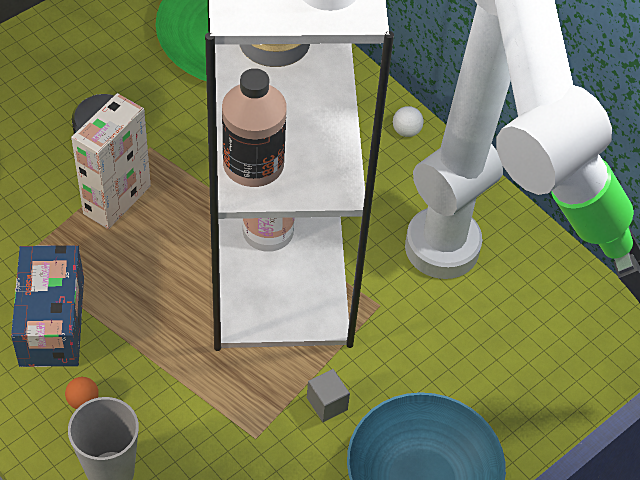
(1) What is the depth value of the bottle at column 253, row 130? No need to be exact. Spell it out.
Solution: Five feet.
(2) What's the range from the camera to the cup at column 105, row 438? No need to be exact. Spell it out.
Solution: Five feet.
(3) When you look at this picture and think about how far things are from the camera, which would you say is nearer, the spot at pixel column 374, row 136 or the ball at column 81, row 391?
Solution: The spot at pixel column 374, row 136.
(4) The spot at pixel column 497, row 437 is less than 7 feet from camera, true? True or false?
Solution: True.
